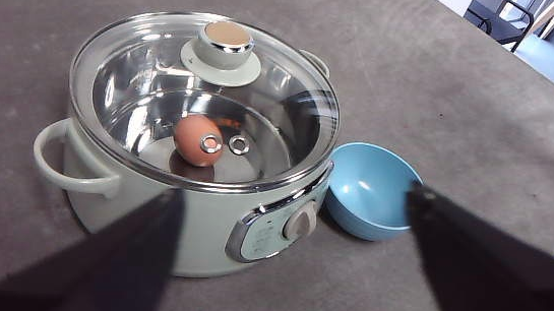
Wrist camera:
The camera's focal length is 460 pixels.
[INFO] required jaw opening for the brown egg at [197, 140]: 2 in
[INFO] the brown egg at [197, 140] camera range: 18 in
